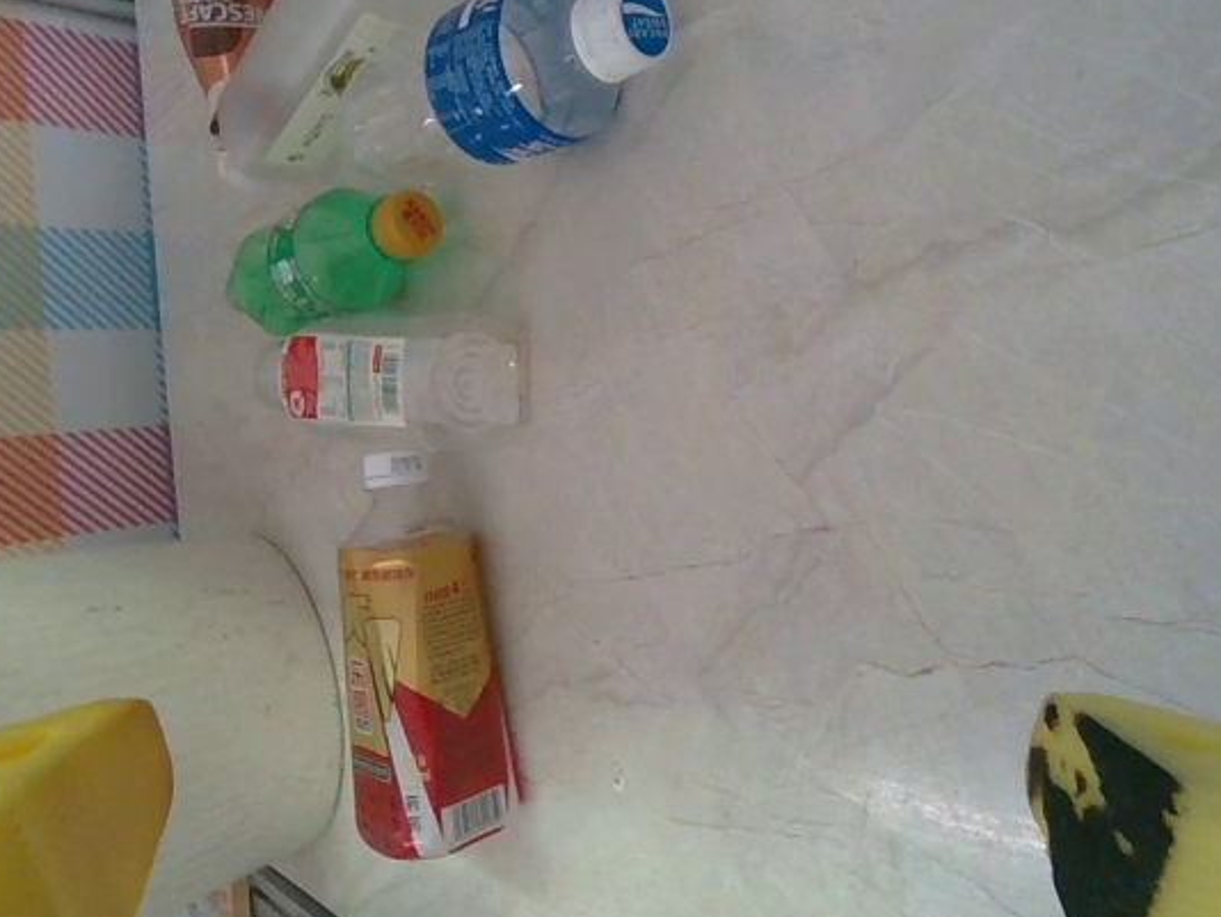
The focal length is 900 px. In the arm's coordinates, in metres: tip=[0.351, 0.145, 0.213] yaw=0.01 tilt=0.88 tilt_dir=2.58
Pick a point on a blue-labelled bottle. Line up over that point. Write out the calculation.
Blue-labelled bottle: at (524, 65)
Where the gripper would land: (1139, 519)
Error right in the picture ≈ -0.177 m
Error up in the picture ≈ 0.149 m
Picture right, in the arm's axes = (cos(yaw), sin(yaw)) = (cos(0.01), sin(0.01)) = (1.000, 0.010)
Picture up, in the arm's axes = (-sin(yaw), cos(yaw)) = (-0.010, 1.000)
Move = error right · picture right + error up · picture up = -0.177 · (1.000, 0.010) + 0.149 · (-0.010, 1.000) = (-0.178, 0.147) m
Goal = tip + move = (0.351, 0.145) + (-0.178, 0.147) = (0.173, 0.292) m
Distance to move = √((-0.178)² + 0.147²) = 0.231 m
Lined up to begin with (within 0.02 m)? 0.231 ≥ 0.02, so no
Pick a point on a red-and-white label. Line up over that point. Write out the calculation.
Red-and-white label: at (389, 376)
Where the gripper would land: (1139, 519)
Error right in the picture ≈ -0.263 m
Error up in the picture ≈ 0.041 m
Picture right, in the arm's axes = (cos(yaw), sin(yaw)) = (cos(0.01), sin(0.01)) = (1.000, 0.010)
Picture up, in the arm's axes = (-sin(yaw), cos(yaw)) = (-0.010, 1.000)
Move = error right · picture right + error up · picture up = -0.263 · (1.000, 0.010) + 0.041 · (-0.010, 1.000) = (-0.263, 0.038) m
Goal = tip + move = (0.351, 0.145) + (-0.263, 0.038) = (0.088, 0.183) m
Distance to move = √((-0.263)² + 0.038²) = 0.266 m
Lined up to begin with (within 0.02 m)? 0.266 ≥ 0.02, so no
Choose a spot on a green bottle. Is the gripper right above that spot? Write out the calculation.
Green bottle: at (330, 254)
Where the gripper would land: (1139, 519)
Error right in the picture ≈ -0.326 m
Error up in the picture ≈ 0.098 m
Picture right, in the arm's axes = (cos(yaw), sin(yaw)) = (cos(0.01), sin(0.01)) = (1.000, 0.010)
Picture up, in the arm's axes = (-sin(yaw), cos(yaw)) = (-0.010, 1.000)
Move = error right · picture right + error up · picture up = -0.326 · (1.000, 0.010) + 0.098 · (-0.010, 1.000) = (-0.327, 0.095) m
Goal = tip + move = (0.351, 0.145) + (-0.327, 0.095) = (0.024, 0.240) m
Distance to move = √((-0.327)² + 0.095²) = 0.341 m
Lined up (within 0.02 m)? 0.341 ≥ 0.02, so no
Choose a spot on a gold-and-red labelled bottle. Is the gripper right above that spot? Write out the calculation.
Gold-and-red labelled bottle: at (421, 700)
Where the gripper would land: (1139, 519)
Error right in the picture ≈ -0.267 m
Error up in the picture ≈ -0.103 m
Picture right, in the arm's axes = (cos(yaw), sin(yaw)) = (cos(0.01), sin(0.01)) = (1.000, 0.010)
Picture up, in the arm's axes = (-sin(yaw), cos(yaw)) = (-0.010, 1.000)
Move = error right · picture right + error up · picture up = -0.267 · (1.000, 0.010) + (-0.103) · (-0.010, 1.000) = (-0.266, -0.106) m
Goal = tip + move = (0.351, 0.145) + (-0.266, -0.106) = (0.085, 0.039) m
Distance to move = √((-0.266)² + (-0.106)²) = 0.286 m
Lined up (within 0.02 m)? 0.286 ≥ 0.02, so no
